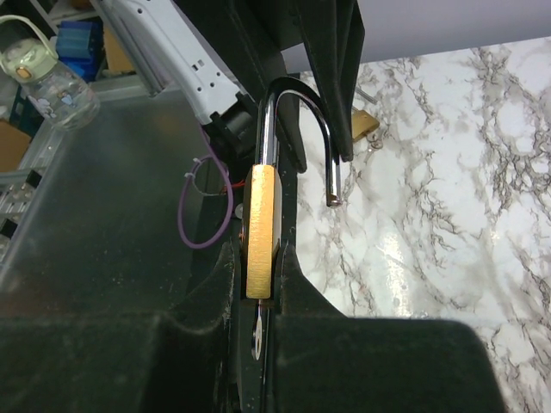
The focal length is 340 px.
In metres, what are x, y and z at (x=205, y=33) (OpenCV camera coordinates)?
(-0.032, -0.078, 0.149)

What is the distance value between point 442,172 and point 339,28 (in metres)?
0.419

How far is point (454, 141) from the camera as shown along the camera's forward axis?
0.540 m

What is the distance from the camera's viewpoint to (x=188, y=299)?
0.293ft

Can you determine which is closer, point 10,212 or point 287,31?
point 287,31

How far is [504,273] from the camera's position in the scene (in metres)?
0.422

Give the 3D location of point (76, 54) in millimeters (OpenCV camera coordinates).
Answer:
(-1021, -779, 1692)

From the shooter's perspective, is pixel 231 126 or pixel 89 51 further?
pixel 89 51

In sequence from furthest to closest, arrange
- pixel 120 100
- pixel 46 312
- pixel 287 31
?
pixel 120 100 > pixel 46 312 > pixel 287 31

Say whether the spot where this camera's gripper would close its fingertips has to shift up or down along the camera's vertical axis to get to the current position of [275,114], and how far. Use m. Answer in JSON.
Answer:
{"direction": "up", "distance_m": 0.062}

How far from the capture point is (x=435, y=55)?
65.1cm

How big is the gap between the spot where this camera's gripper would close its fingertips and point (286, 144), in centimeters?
5.9

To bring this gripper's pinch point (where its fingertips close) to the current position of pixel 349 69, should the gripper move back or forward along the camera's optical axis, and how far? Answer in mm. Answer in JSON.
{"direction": "forward", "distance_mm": 37}

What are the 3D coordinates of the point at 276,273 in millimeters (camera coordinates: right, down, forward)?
(0, 21, 110)

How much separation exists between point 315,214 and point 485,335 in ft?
1.619

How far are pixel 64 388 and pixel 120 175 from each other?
2.292ft

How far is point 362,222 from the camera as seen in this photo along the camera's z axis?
50.1 cm

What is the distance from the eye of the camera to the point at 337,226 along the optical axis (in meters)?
0.506

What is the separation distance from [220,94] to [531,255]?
457mm

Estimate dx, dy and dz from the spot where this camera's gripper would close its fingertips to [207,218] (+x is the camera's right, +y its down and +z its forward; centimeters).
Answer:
(-10.9, -0.2, 41.0)

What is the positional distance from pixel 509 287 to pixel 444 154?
22.0cm

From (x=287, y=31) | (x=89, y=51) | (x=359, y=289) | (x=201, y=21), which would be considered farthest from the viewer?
(x=89, y=51)

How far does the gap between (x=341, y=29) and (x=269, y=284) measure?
127 mm

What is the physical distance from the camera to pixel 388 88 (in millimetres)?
632

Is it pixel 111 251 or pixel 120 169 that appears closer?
pixel 111 251

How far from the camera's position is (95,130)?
757 millimetres

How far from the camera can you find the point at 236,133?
47.5 centimetres
